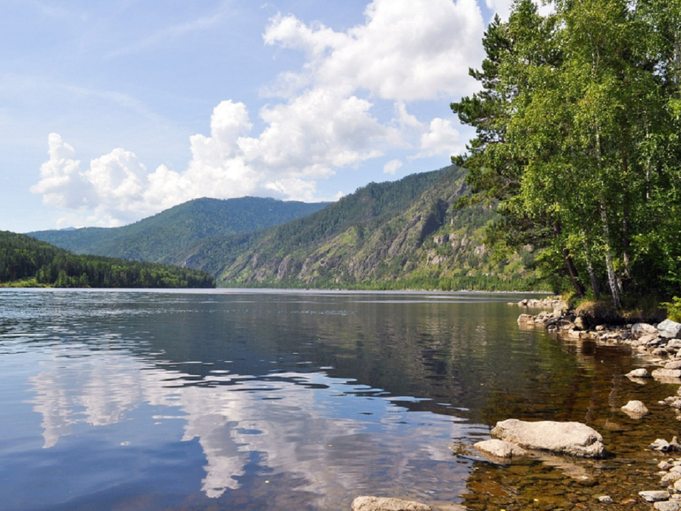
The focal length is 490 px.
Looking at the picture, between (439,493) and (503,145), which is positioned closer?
(439,493)

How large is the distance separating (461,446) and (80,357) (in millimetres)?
28643

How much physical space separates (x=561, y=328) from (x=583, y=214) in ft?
57.0

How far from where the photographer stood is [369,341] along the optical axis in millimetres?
45534

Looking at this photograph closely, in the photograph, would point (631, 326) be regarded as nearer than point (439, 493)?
No

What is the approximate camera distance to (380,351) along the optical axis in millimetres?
38890

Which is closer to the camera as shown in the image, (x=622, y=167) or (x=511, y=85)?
(x=622, y=167)

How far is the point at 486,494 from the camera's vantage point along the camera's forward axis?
11.9 m

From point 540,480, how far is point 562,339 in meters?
37.3

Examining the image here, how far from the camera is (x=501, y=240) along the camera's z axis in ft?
197

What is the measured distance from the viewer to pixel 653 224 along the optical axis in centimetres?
4252

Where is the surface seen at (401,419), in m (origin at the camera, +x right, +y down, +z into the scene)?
(2.31, 6.23, 18.79)

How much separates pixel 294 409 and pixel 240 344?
23.7 meters

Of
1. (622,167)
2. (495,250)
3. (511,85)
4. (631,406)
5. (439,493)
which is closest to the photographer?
(439,493)

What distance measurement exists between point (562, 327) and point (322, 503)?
5157cm

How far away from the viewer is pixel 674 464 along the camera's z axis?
1343 cm

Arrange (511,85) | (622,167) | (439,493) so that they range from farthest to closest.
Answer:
(511,85) → (622,167) → (439,493)

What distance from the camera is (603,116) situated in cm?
3928

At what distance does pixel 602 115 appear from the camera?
129ft

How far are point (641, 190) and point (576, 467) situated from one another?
35.3 m

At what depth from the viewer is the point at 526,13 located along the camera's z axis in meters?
53.4

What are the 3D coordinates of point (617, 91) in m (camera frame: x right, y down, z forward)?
(21.62, -12.78, 39.28)

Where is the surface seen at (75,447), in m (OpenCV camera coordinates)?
(-8.27, 6.00, 15.17)
